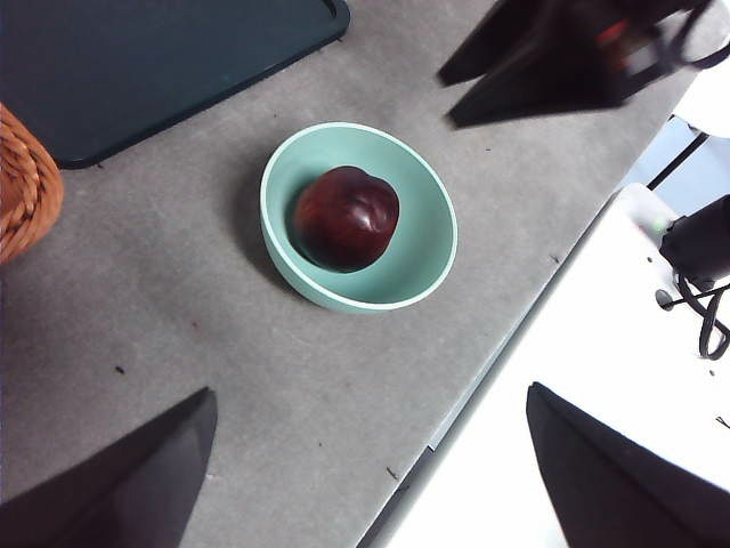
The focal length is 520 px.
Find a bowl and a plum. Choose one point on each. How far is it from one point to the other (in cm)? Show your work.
Bowl: at (424, 234), depth ~ 33.5 cm
Plum: at (348, 217), depth ~ 28.8 cm
Gap across the image ~ 4.8 cm
Depth gap = 33.5 - 28.8 = 4.7 cm
Total distance = sqrt(gap across the image**2 + depth gap**2) = sqrt(4.8**2 + 4.7**2) = 6.7 cm
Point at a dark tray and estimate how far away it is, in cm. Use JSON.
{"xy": [148, 58], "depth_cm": 33.9}
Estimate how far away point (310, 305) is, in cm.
32.3
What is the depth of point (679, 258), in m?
0.458
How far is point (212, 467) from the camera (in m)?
0.267
